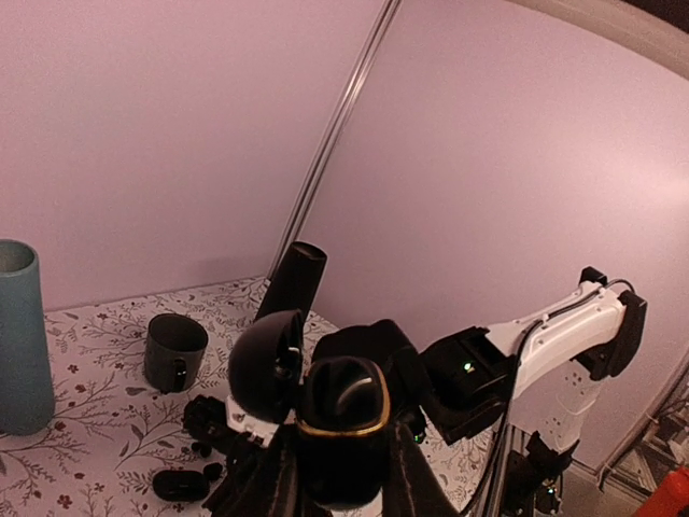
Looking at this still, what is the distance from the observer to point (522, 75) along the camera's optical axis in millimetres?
701

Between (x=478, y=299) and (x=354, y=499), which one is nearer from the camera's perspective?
(x=354, y=499)

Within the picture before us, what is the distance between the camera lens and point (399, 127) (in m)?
0.850

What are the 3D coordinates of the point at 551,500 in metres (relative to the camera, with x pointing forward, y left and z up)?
(0.518, -0.407, -0.476)

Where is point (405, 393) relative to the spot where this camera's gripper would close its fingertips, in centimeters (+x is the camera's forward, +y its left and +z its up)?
(15.1, -4.5, -4.7)

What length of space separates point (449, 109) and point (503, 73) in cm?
15.8

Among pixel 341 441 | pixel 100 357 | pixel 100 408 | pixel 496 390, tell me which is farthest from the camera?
pixel 100 357

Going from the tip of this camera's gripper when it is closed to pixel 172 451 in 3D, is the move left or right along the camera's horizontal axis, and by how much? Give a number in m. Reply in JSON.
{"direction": "left", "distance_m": 0.212}

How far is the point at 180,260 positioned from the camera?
70.9 cm

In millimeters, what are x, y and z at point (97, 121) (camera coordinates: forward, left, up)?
(428, 352, 192)

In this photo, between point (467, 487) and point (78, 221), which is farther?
point (467, 487)

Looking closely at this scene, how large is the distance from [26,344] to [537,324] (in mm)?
498

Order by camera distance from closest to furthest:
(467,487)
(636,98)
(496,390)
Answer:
(496,390), (467,487), (636,98)

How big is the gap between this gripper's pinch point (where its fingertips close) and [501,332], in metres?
0.266

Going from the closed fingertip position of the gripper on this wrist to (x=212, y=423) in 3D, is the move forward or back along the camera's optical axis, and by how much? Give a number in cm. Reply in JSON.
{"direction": "forward", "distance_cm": 13.0}

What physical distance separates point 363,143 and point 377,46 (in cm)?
27.0

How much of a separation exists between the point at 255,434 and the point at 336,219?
0.745 m

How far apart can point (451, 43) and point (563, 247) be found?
0.546 metres

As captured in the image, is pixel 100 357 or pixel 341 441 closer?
pixel 341 441

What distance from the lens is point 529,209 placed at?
28.44 inches

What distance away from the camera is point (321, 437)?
0.072m

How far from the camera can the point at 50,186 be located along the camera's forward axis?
15.99 inches

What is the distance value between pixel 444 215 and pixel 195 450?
682mm

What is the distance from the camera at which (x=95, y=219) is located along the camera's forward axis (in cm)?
49.8

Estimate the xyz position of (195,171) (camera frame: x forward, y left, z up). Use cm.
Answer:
(63.5, 27.1, 15.2)

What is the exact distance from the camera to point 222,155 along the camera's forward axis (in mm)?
674

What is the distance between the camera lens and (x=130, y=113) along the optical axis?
0.469m
